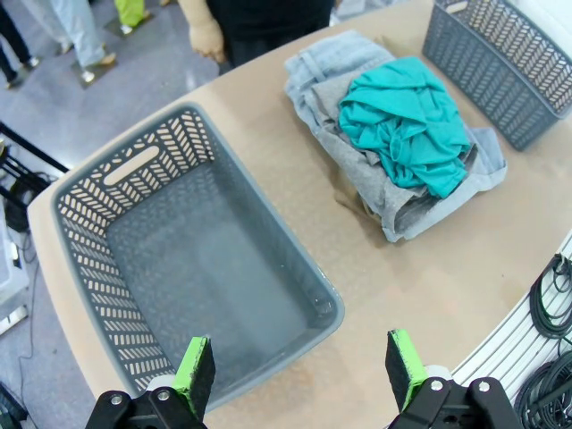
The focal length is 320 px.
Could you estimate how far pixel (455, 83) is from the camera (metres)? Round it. about 0.51 metres
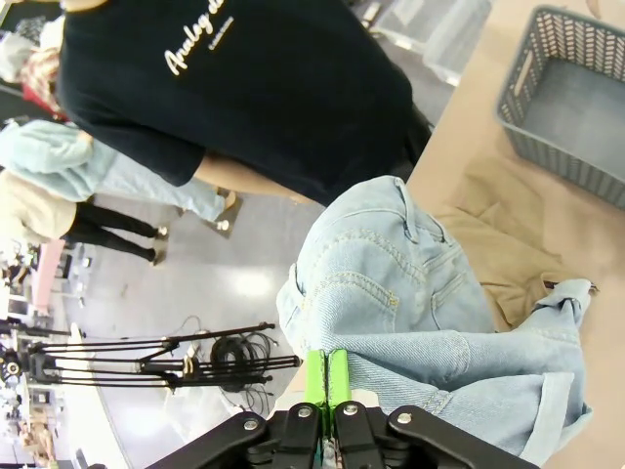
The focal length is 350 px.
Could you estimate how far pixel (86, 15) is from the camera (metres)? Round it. about 0.27 metres
